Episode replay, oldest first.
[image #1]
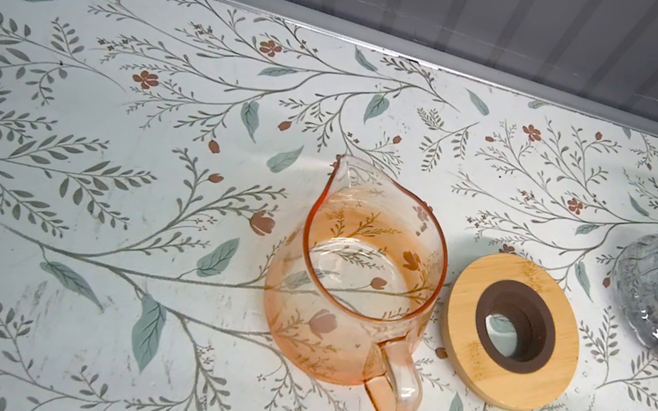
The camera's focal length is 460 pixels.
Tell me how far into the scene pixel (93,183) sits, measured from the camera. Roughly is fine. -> Close to 32cm.
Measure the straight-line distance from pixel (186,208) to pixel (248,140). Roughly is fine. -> 6cm or so.
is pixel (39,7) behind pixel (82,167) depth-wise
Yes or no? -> Yes
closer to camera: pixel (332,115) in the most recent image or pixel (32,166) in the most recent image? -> Pixel (32,166) in the most recent image is closer.
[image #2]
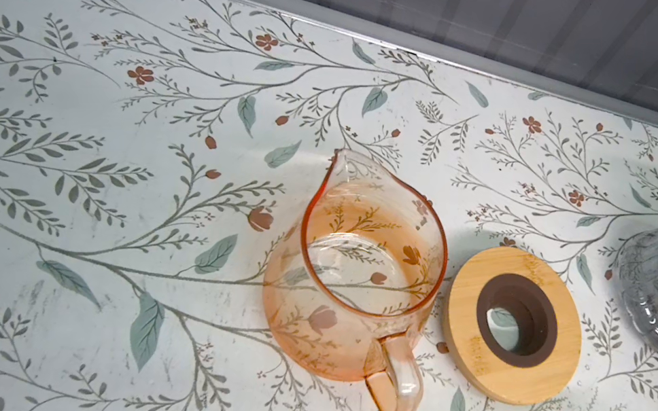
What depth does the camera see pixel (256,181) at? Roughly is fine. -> About 33cm.
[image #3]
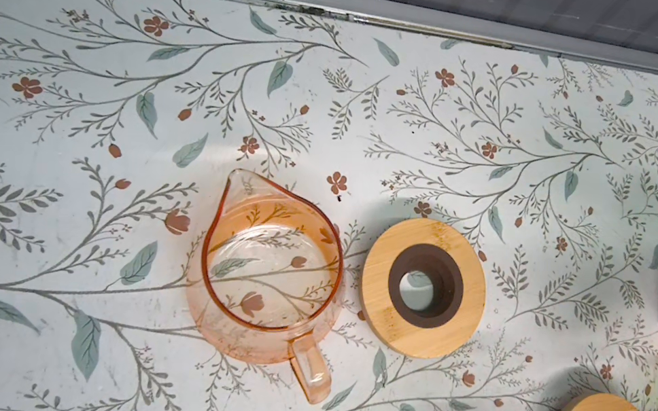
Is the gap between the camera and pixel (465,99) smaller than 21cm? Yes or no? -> No
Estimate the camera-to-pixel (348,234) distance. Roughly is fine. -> 37cm.
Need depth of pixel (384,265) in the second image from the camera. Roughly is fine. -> Its depth is about 32cm.
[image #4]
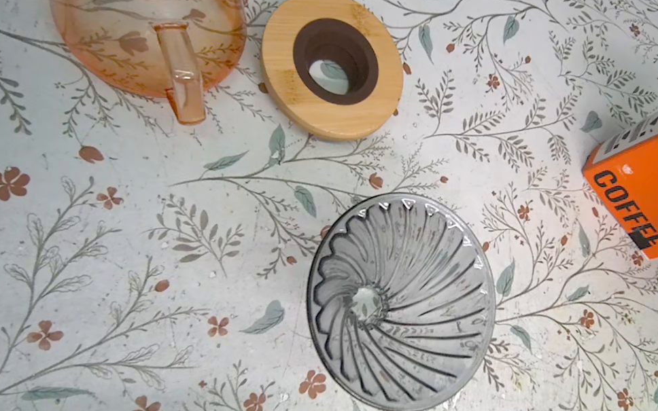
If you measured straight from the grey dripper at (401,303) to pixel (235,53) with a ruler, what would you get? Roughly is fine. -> That's roughly 19cm.
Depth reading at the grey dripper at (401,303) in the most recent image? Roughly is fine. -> Depth: 30cm.
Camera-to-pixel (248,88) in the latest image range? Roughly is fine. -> Approximately 34cm.
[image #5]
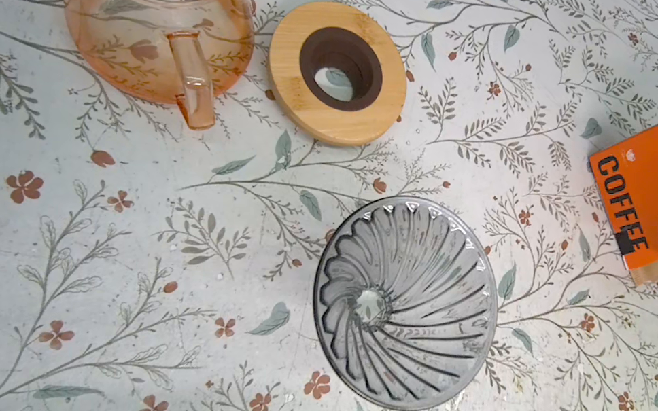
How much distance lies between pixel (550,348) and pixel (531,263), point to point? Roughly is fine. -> approx 7cm
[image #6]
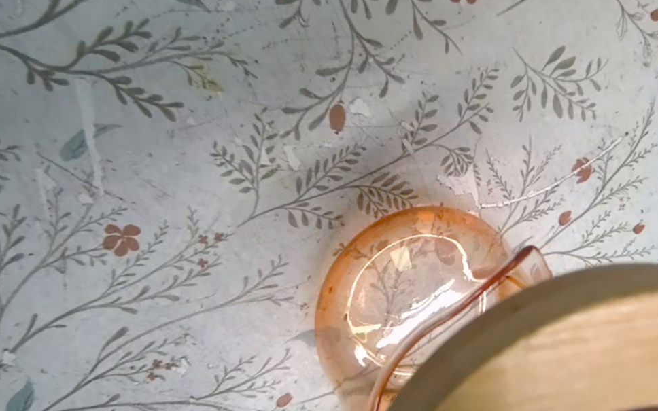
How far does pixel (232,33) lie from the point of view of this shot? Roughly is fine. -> Roughly 20cm.
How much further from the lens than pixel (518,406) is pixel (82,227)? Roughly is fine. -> Pixel (82,227) is farther by 15cm.
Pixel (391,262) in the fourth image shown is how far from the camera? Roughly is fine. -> Somewhere near 29cm.
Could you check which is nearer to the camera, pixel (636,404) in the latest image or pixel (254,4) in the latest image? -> Pixel (636,404) in the latest image, I think.
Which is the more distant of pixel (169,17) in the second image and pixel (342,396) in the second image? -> It's pixel (169,17) in the second image.
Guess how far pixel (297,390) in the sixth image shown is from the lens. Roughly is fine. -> Roughly 23cm.
